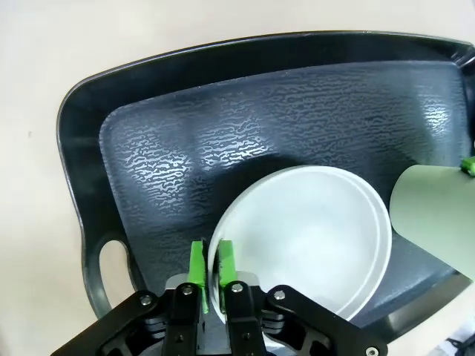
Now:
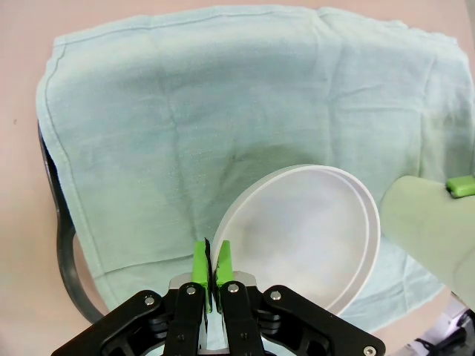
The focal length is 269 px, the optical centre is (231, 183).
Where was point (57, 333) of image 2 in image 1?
out of view
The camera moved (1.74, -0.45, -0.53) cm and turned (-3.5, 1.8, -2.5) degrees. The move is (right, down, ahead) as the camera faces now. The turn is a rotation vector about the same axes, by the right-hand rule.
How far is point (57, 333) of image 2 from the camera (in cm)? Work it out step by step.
Match in image 1: out of view, so can't triangulate
Estimated depth ≈ 20.6 cm
